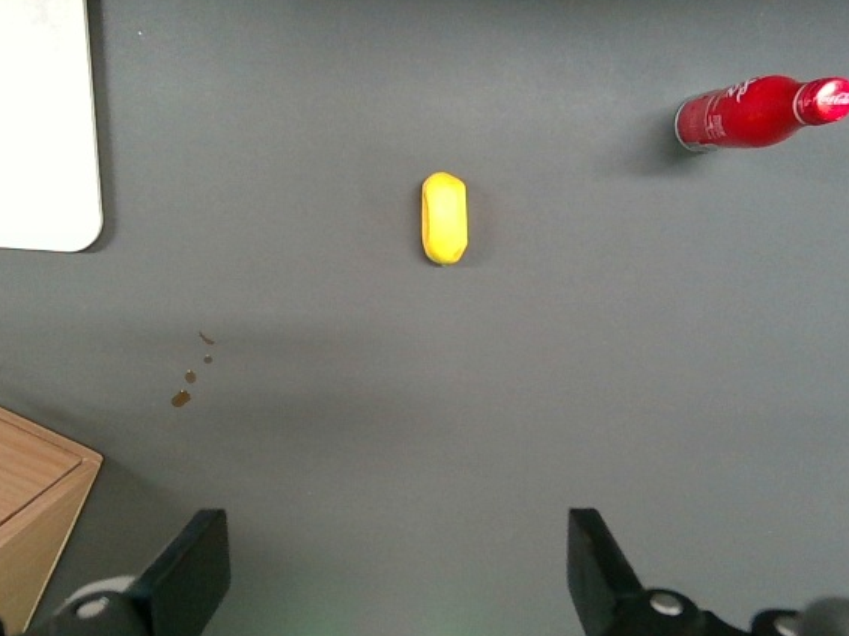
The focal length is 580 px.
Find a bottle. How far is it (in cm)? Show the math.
Pixel: (761, 111)
Opposite edges: (760, 78), (769, 143)
Size in the image = √((769 - 760)² + (143 - 78)²) = 66 px
Physical size ≈ 4.7 cm
Depth = focal length × physical size / size in the image = 580 × 4.7 / 66 = 41.3 cm
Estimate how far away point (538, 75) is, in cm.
52.2
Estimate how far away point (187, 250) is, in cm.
55.9
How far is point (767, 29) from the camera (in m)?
0.515
